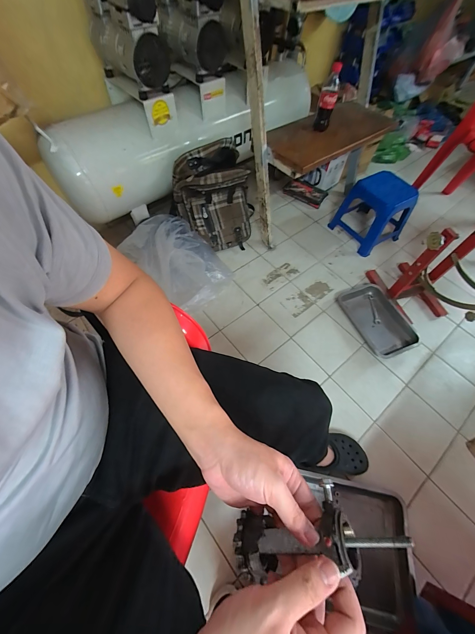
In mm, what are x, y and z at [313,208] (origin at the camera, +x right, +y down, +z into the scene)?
(401, -573, 1350)

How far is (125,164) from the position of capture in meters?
0.898

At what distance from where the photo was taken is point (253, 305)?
1065 mm

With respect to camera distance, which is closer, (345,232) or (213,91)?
(213,91)

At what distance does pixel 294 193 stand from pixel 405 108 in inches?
37.89

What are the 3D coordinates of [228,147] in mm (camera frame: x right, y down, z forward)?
(-36, -647, 974)

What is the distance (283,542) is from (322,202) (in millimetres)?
1428

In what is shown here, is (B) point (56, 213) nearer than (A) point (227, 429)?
Yes

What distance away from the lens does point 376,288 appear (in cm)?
106.0

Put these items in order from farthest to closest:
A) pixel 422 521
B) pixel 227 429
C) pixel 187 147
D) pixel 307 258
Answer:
pixel 307 258 → pixel 187 147 → pixel 422 521 → pixel 227 429

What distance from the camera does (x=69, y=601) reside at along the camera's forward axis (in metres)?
0.249

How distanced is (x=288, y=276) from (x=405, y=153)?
118.1 centimetres

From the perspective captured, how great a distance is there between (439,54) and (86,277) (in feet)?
6.821

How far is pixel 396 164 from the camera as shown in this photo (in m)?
1.568

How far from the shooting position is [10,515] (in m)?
0.218

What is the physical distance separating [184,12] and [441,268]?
1.168m

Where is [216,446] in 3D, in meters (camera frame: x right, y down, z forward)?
(-0.021, 0.125, 0.247)

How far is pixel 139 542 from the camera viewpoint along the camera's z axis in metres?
0.316

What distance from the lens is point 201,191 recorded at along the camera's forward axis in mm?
931

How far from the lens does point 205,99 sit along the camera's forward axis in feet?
3.149

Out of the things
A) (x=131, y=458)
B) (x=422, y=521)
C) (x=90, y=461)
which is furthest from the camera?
(x=422, y=521)

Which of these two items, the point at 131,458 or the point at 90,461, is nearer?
the point at 90,461

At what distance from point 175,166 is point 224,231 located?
0.308 meters
